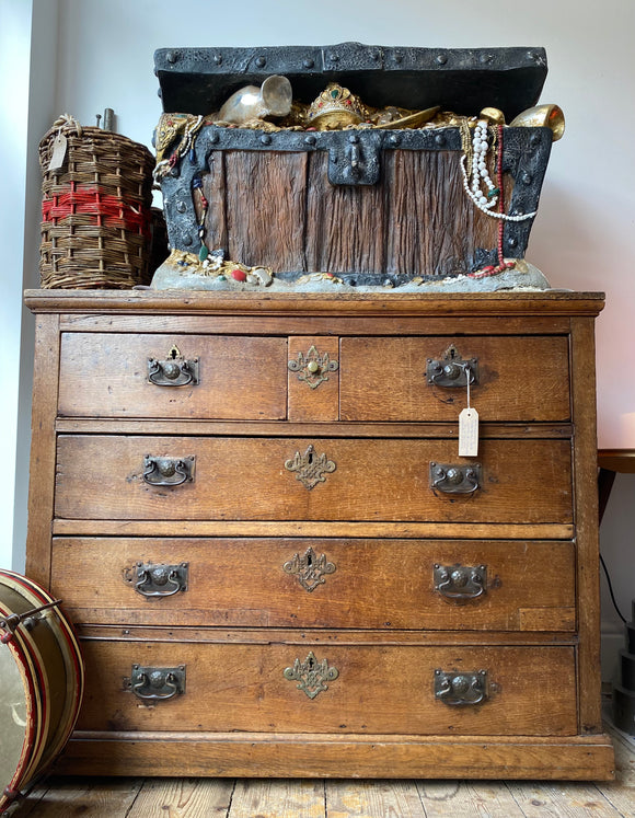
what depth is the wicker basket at Around 1.64 meters.
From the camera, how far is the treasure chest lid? Around 1.64 meters.
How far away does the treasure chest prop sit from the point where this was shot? Around 1.60 meters.
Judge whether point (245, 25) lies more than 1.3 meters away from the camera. Yes.
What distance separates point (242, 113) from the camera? Around 1.63 meters.
